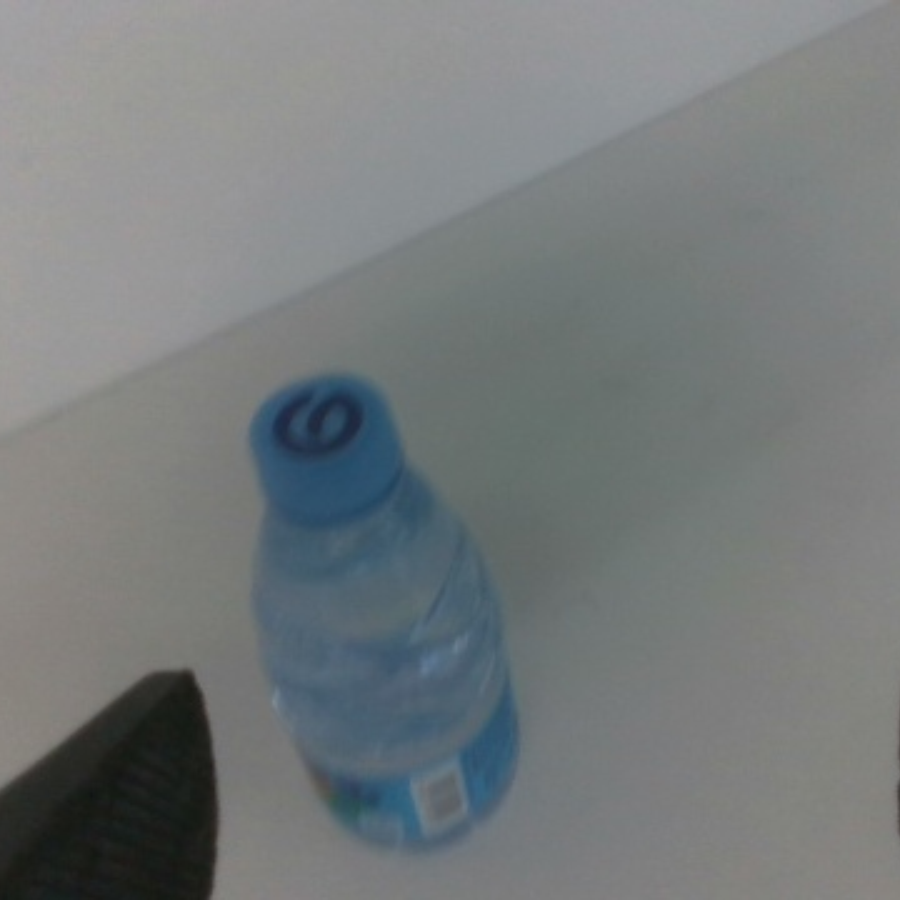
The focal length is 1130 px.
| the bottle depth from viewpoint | 10.7 inches. |
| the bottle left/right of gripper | Left. |
